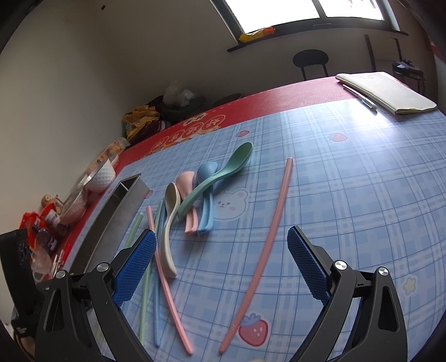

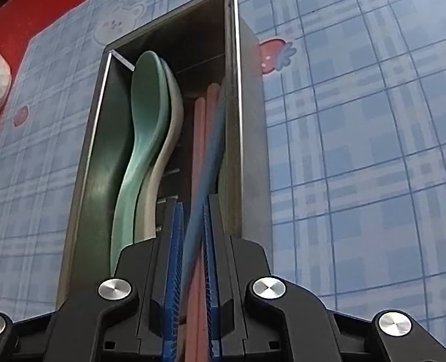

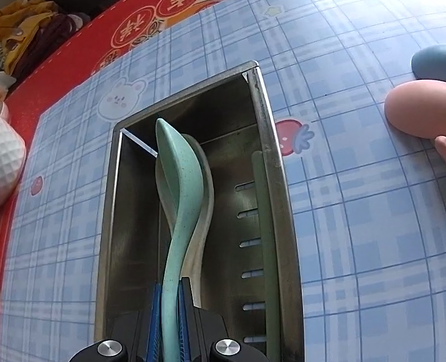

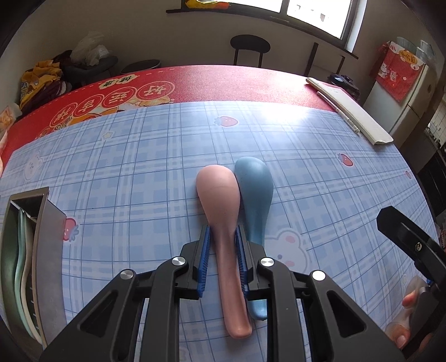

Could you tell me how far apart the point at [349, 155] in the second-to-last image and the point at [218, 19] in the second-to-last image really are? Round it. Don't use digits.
eighteen centimetres

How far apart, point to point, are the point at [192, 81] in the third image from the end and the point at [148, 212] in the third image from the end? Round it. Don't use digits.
nine centimetres

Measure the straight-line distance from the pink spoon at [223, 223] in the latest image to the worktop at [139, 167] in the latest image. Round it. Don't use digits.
ten centimetres

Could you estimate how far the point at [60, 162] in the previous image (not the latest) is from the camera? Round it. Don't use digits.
twenty-seven centimetres

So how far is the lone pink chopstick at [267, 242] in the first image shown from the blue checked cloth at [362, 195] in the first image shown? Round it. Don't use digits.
eleven centimetres

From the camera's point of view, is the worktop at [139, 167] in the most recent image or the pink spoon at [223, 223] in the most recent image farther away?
the worktop

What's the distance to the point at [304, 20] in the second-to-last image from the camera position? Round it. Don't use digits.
twenty centimetres

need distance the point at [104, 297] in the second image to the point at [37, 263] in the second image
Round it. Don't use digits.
twenty centimetres

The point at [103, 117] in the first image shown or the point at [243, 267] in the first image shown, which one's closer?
the point at [243, 267] in the first image shown

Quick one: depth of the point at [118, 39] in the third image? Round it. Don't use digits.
thirty-four centimetres

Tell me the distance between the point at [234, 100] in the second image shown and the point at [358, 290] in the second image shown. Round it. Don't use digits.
nine centimetres

